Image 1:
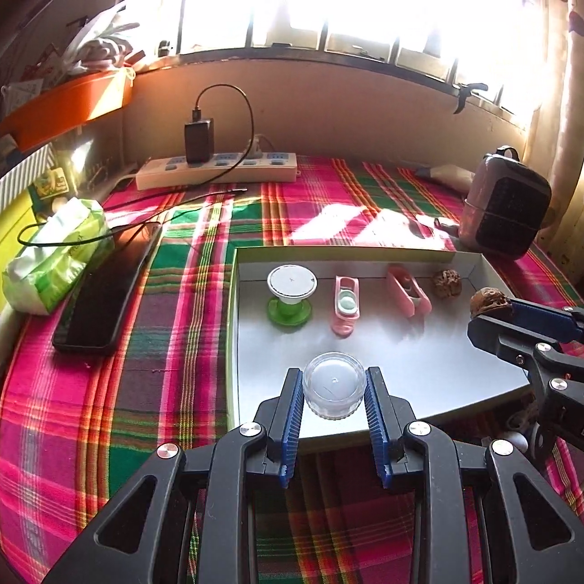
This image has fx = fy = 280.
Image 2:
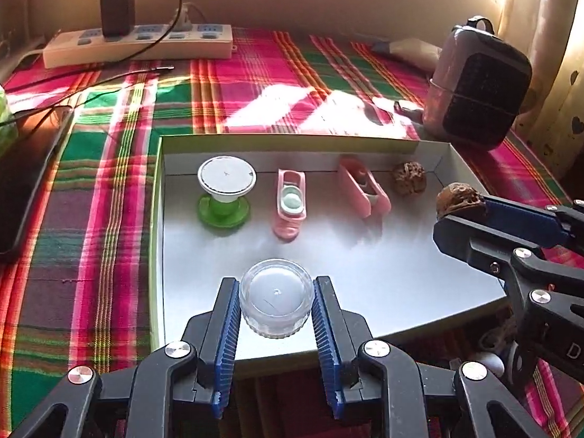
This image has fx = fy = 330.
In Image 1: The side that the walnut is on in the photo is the right.
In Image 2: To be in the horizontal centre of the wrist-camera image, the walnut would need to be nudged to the left.
